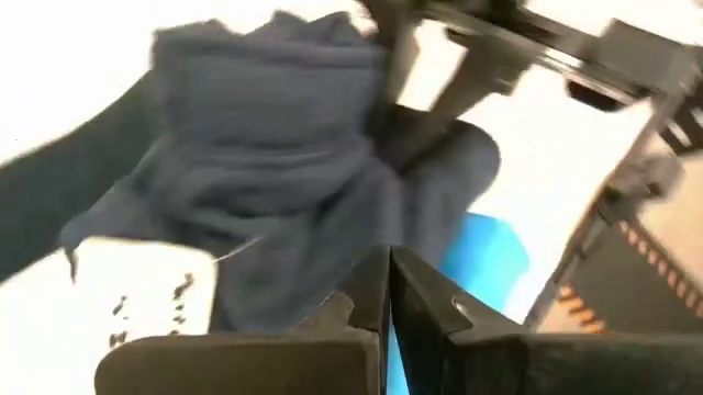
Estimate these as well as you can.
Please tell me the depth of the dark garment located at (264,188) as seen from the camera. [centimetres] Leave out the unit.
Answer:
18.0
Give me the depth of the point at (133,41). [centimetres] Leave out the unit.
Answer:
24.7
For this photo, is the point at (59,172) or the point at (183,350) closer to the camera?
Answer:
point at (183,350)
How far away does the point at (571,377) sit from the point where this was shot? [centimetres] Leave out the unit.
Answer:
3.6
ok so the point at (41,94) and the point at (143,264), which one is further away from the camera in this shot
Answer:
point at (41,94)
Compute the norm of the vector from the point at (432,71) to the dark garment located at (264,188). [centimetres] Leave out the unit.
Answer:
21.8
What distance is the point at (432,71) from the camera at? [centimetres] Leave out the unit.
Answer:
32.6
